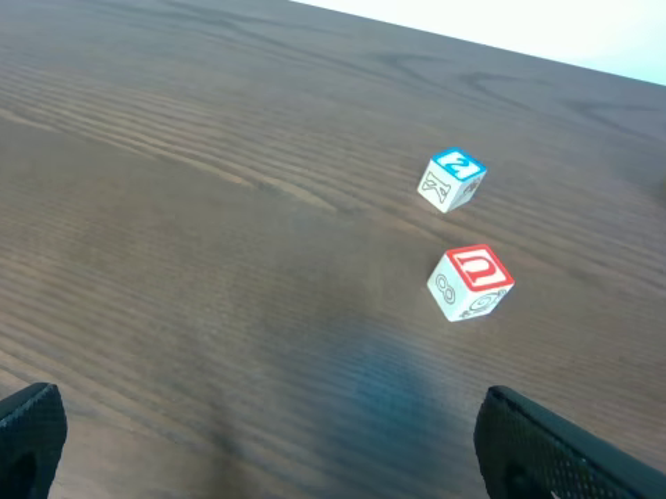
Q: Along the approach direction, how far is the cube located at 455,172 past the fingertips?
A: 0.23 m
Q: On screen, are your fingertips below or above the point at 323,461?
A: above
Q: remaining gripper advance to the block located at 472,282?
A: 0.14 m
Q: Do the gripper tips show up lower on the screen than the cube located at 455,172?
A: yes
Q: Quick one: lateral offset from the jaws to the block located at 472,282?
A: 0.11 m to the right
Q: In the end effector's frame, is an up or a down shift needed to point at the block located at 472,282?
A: down
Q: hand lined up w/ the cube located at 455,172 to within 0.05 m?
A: no
